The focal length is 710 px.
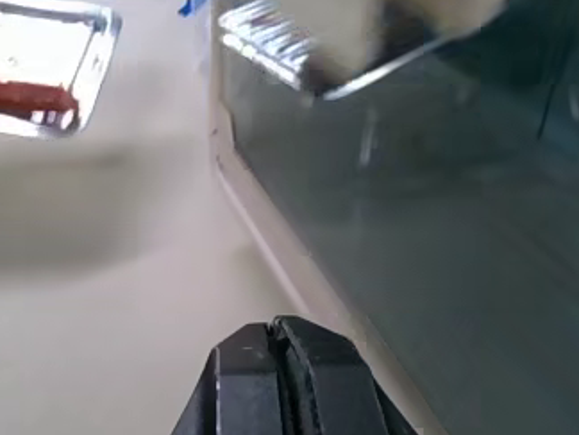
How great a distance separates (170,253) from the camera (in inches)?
12.77

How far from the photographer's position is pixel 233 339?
0.085 m

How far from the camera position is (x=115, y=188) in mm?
375

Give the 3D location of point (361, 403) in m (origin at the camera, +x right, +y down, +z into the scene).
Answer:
(0.007, 0.019, 0.072)

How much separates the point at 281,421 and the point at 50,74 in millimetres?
350

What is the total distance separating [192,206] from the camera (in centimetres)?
36.2

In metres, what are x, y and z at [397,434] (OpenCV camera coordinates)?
(0.011, 0.022, 0.070)

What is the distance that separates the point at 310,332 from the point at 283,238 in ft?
0.617

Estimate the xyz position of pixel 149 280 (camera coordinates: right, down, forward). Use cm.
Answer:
(-6.2, 2.7, 30.5)

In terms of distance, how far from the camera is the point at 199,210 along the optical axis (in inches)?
14.15

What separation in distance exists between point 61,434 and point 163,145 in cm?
22.8

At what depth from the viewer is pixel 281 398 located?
74 millimetres

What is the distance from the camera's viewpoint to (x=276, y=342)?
0.085m

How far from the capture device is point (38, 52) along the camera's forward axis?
397 mm

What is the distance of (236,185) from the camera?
1.019 ft
